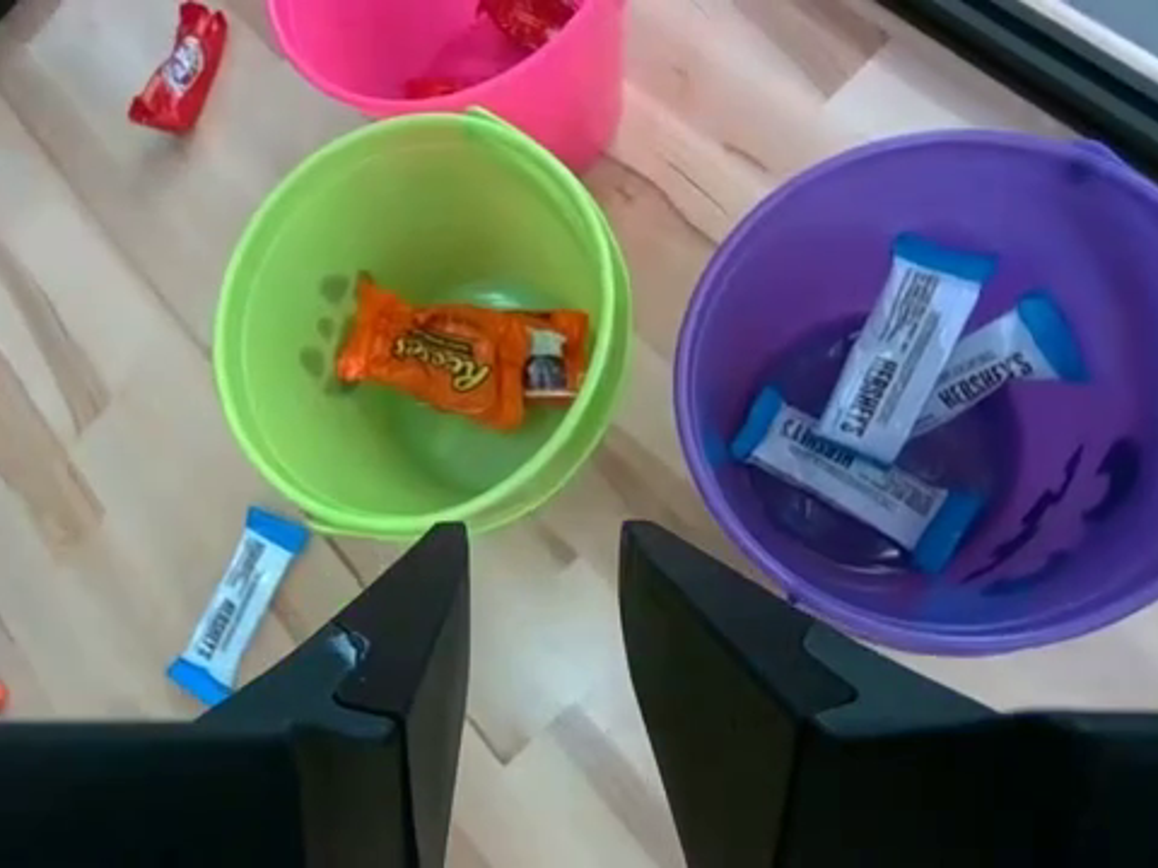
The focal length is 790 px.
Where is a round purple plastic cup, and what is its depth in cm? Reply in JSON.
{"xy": [1127, 456], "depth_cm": 24.1}
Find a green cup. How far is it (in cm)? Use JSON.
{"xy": [435, 203], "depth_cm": 32.3}
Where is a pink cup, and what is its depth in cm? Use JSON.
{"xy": [360, 44], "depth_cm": 36.3}
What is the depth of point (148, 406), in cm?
43.1
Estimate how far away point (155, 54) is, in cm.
47.7
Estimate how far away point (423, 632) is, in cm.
7.1
